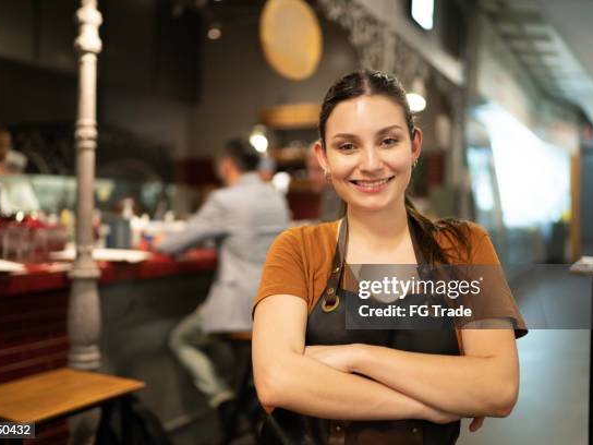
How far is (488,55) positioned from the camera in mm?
2080

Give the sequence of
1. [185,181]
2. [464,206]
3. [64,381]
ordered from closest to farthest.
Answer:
[64,381], [464,206], [185,181]

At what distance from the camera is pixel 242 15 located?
6007 millimetres

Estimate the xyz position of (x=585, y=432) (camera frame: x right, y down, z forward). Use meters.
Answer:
(0.60, 0.44, 1.29)

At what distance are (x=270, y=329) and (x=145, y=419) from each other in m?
1.24

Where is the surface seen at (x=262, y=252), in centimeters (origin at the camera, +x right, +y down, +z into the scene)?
(-17, 15, 302)

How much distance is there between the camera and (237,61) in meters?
7.62

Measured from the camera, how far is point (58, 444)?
7.86 feet

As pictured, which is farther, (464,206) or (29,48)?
(29,48)

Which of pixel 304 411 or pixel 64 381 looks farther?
pixel 64 381

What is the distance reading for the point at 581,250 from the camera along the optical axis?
5.54ft

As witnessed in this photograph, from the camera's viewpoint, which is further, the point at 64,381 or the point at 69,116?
the point at 69,116

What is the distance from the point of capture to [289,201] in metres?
7.26

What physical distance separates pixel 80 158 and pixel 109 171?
4105mm

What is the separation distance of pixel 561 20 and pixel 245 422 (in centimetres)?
284

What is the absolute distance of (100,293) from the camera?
2766mm

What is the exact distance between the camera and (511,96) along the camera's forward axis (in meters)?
1.87

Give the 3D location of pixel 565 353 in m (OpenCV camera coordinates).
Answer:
(0.54, 0.26, 1.25)

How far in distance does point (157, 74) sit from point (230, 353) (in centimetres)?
394

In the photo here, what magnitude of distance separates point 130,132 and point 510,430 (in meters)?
5.93

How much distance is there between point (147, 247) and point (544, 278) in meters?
2.67

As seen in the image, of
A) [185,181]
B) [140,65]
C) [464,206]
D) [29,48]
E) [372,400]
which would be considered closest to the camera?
[372,400]

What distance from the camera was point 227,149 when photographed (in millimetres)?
3211
